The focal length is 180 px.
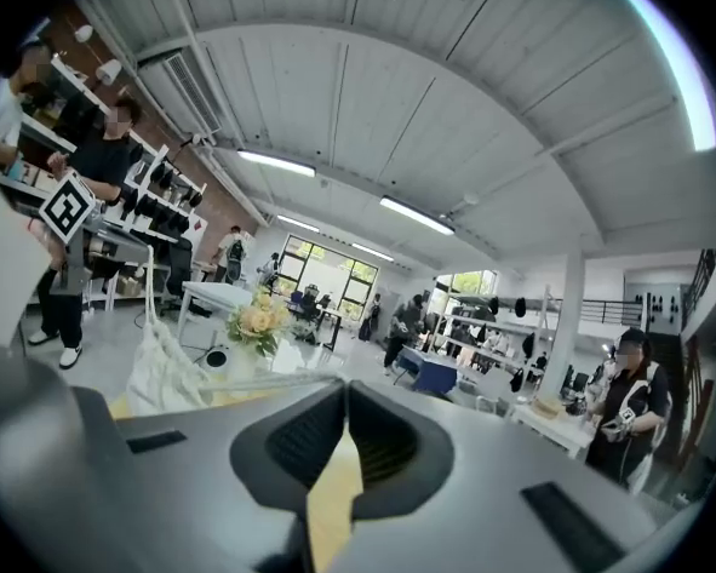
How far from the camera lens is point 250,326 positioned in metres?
0.371

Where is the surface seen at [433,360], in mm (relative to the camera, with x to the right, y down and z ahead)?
(1100, 1072, 2450)

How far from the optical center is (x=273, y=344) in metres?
0.409

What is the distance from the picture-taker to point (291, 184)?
3442 mm

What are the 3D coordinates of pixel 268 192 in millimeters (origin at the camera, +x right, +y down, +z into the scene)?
(-2165, -2319, 3887)

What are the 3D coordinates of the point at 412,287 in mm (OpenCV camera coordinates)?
(1661, 34, 5439)

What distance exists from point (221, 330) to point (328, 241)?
4.220 metres

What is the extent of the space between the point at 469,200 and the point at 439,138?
777 mm

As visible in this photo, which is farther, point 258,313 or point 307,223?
point 307,223

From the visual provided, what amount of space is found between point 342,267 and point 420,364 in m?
3.640

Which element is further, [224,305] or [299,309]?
[299,309]

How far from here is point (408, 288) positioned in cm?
544.8

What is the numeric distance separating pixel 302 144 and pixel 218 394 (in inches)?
119.32

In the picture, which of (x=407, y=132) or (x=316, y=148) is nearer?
(x=407, y=132)

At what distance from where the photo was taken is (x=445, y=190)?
7.470 ft

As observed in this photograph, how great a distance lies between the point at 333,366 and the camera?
2.879 m

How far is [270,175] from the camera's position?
3.232m

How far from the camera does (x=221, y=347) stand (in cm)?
148.0

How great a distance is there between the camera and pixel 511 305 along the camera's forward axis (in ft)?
7.226

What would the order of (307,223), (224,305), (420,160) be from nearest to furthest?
(224,305), (420,160), (307,223)

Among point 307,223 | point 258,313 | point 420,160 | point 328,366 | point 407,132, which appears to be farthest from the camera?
point 307,223

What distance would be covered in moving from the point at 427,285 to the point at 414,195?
3387mm

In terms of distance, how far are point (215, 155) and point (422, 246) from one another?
5.161 metres
